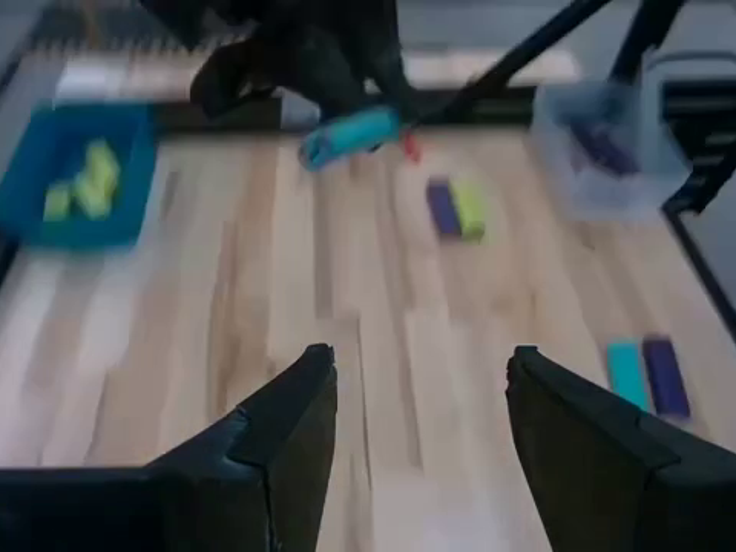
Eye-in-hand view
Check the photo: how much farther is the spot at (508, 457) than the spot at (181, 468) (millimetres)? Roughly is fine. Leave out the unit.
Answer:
350
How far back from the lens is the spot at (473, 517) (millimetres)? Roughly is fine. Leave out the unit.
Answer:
380
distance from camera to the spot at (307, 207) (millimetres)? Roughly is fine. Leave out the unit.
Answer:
579
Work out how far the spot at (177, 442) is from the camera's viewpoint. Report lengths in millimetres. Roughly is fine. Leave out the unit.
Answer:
415
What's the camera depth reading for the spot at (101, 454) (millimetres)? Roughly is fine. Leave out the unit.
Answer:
409
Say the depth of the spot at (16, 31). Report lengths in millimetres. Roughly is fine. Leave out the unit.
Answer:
2409
